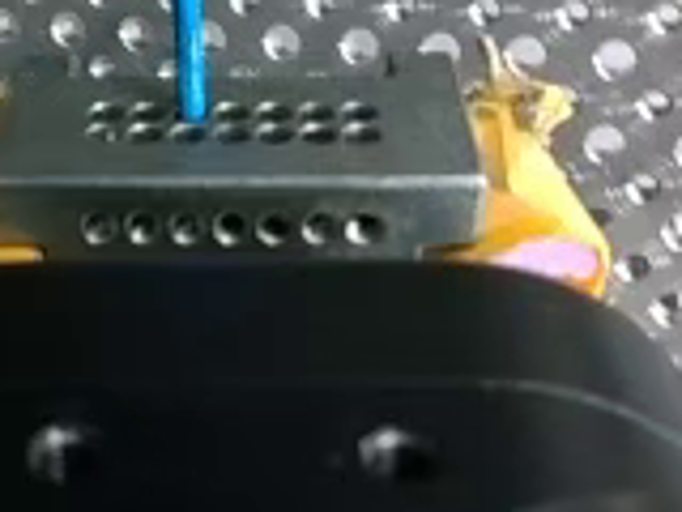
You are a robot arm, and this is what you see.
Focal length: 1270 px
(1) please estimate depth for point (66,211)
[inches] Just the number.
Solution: 4.8
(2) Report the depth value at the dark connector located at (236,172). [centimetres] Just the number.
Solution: 12.1
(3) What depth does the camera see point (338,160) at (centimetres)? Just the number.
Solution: 12.3
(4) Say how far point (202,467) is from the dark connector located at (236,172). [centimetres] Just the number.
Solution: 5.0
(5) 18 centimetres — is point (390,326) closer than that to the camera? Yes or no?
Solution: yes
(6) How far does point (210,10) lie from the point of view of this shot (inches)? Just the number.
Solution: 12.9
